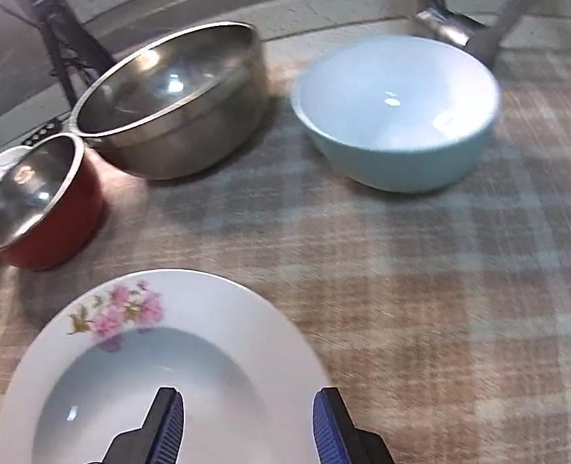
- camera depth of the spot at pixel (269, 164): 0.275 metres.
- depth at the checked pink-and-grey cloth at (535, 298): 0.179 metres.
- depth at the pale blue ceramic bowl at (397, 114): 0.234 metres.
- distance from camera to the spot at pixel (109, 181): 0.321 metres.
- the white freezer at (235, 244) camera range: Not in frame.
